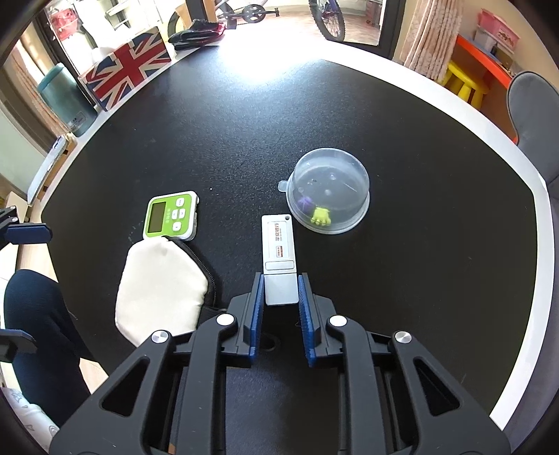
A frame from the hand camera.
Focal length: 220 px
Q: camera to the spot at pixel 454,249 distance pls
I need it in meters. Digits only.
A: 0.128
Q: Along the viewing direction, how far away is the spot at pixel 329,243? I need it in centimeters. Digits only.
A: 14.0
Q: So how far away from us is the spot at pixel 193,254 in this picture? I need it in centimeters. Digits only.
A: 13.3
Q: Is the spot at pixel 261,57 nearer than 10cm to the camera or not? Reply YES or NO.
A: NO
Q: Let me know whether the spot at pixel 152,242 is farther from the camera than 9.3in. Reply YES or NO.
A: NO
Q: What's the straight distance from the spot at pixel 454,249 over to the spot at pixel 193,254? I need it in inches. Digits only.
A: 7.7
